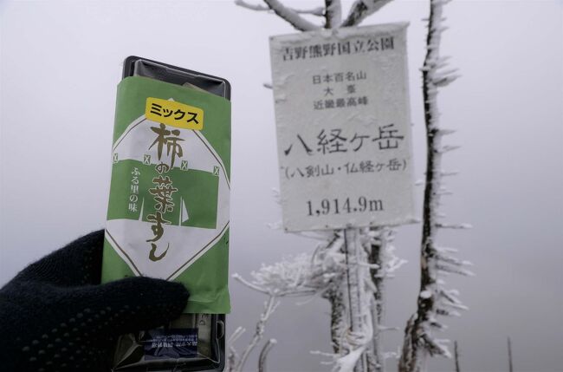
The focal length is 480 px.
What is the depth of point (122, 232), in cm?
30.1
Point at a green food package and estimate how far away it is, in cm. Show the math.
Position in the image: (171, 199)
Opposite edges: (164, 81), (177, 362)
Span in the image = √((177 - 164)² + (362 - 81)²) = 281 px
True span ≈ 18.5 cm
Distance from the camera = focal length × true span / span in the image = 480 × 18.5 / 281 = 31.6 cm
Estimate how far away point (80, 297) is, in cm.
29.2
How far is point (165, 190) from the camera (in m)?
0.312
